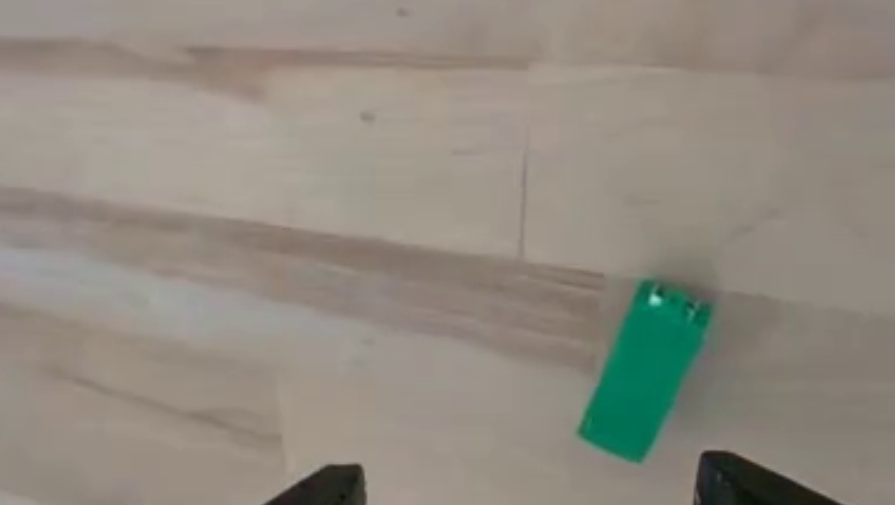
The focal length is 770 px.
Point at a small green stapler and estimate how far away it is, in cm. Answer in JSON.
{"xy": [645, 368], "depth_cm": 16.7}
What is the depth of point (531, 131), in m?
0.177
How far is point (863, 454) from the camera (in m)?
0.173
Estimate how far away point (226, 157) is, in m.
0.218
